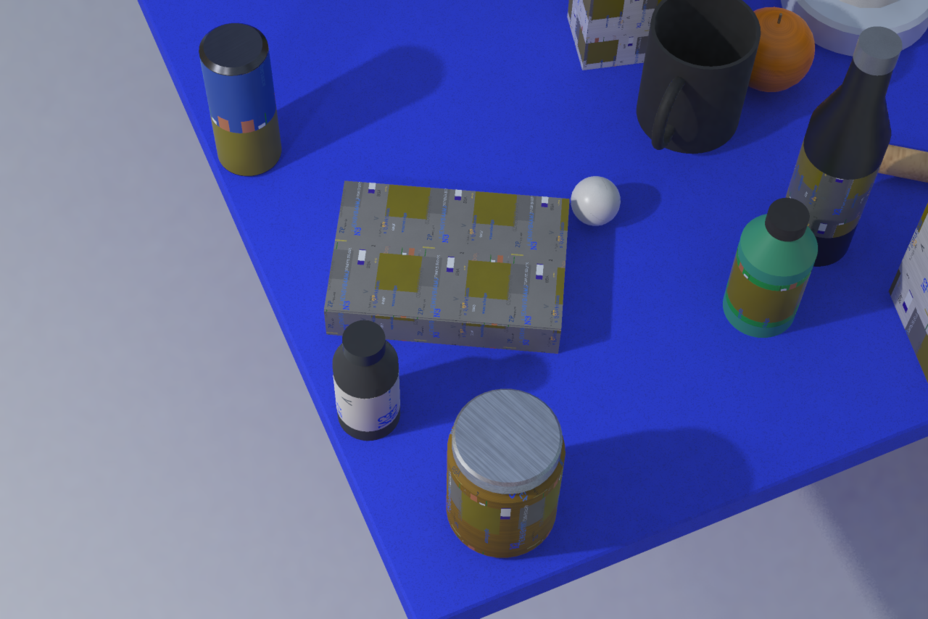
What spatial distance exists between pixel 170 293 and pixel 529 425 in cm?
104.7

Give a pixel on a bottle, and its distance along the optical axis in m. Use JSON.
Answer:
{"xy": [366, 382], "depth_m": 1.112}

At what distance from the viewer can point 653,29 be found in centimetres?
126.1

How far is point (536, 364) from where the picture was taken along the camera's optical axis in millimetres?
1217

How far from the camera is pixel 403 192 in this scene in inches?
49.60

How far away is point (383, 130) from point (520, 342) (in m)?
0.243

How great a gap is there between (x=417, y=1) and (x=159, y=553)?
29.66 inches

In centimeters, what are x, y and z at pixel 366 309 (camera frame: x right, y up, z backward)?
(-7.4, 0.0, -120.0)

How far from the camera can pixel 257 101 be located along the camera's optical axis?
4.042 ft

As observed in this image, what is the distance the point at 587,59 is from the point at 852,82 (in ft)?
1.004

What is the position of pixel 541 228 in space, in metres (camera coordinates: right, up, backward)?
(0.060, 0.063, -1.243)

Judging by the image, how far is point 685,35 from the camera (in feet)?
4.363

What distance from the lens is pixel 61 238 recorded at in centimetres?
205.6

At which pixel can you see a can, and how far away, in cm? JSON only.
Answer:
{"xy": [241, 98], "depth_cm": 122.1}

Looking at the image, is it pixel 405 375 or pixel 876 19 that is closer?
pixel 405 375

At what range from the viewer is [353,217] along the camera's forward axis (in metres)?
1.246

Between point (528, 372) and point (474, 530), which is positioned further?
point (528, 372)

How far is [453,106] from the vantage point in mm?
1352

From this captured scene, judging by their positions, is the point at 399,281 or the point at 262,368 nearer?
the point at 399,281
